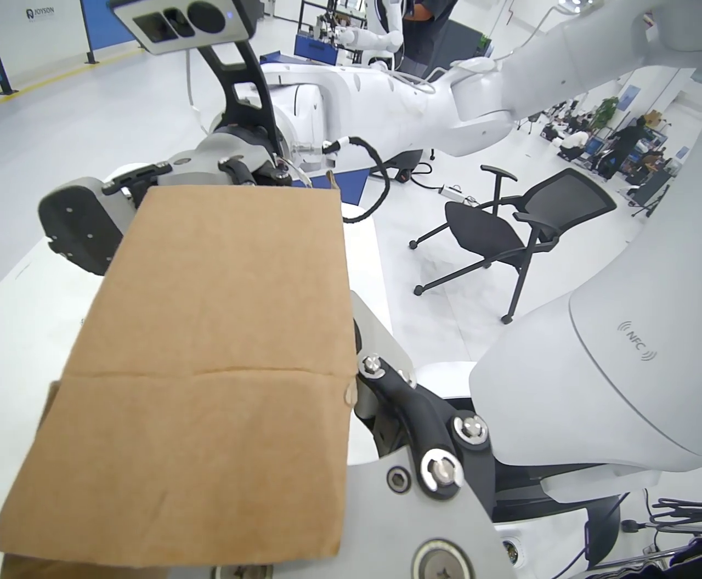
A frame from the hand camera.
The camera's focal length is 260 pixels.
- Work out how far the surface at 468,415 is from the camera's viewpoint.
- About 8 cm.
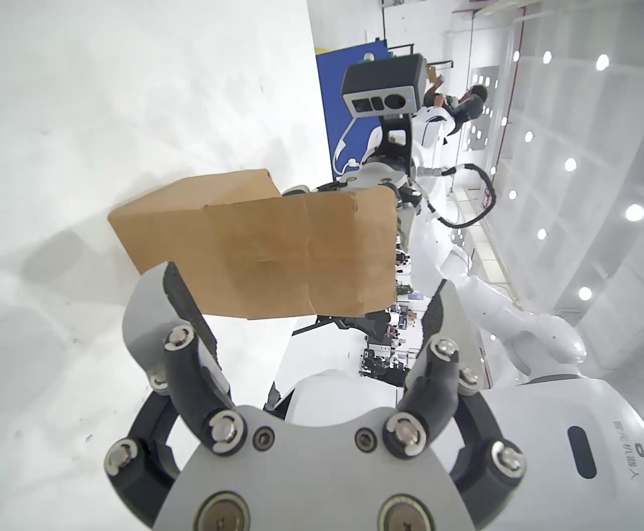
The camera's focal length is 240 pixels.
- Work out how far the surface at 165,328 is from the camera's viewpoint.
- About 8 cm.
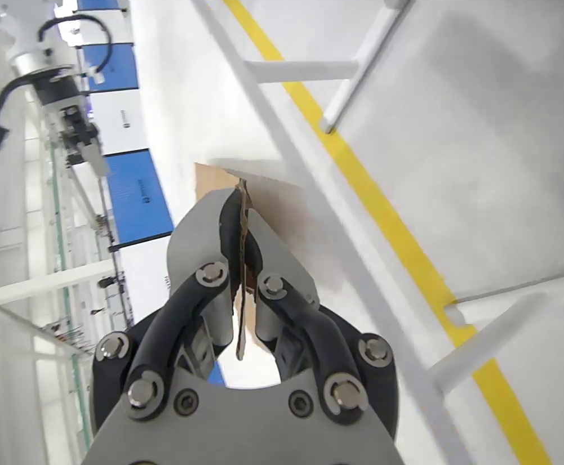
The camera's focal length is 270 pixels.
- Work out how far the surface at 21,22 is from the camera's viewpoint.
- About 24 cm.
